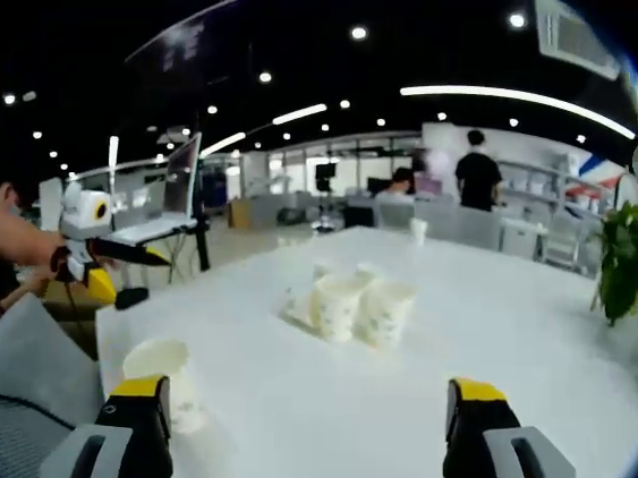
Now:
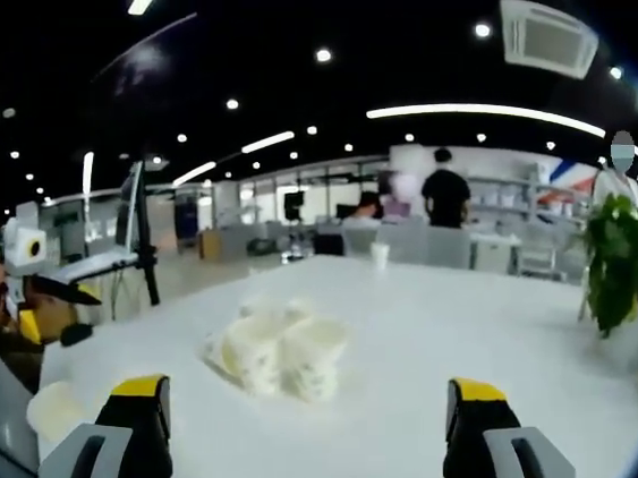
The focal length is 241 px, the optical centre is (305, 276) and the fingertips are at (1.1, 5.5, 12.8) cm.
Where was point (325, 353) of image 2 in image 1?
[398, 306]
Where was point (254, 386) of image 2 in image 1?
[334, 334]
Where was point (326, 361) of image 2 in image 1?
[400, 313]
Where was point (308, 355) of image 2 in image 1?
[387, 306]
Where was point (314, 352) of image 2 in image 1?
[391, 304]
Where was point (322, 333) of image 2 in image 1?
[394, 290]
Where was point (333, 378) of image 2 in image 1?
[399, 331]
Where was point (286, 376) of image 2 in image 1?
[358, 327]
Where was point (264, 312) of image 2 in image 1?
[340, 271]
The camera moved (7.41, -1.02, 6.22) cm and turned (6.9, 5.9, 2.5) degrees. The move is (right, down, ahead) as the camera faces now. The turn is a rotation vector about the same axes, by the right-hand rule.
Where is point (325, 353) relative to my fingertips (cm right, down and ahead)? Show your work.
Same point in image 1: (398, 306)
Lens distortion: too large to triangulate
Depth by eye ≈ 23.6 cm
Right of the camera ≈ 2.0 cm
Down from the camera ≈ 7.9 cm
From the fingertips = (right, down, depth) − fingertips = (2.0, 7.9, 23.6) − (1.1, 5.5, 12.8) = (0.9, 2.4, 10.8) cm
Would the fingertips close on that exact spot? no
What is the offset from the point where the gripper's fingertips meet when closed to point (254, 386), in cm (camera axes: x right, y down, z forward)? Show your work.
Same point in image 1: (334, 334)
Lens distortion: too large to triangulate
Depth by eye ≈ 27.1 cm
Right of the camera ≈ -6.4 cm
Down from the camera ≈ 13.7 cm
From the fingertips = (right, down, depth) − fingertips = (-6.4, 13.7, 27.1) − (1.1, 5.5, 12.8) = (-7.5, 8.2, 14.3) cm
Would the fingertips close on that exact spot? no
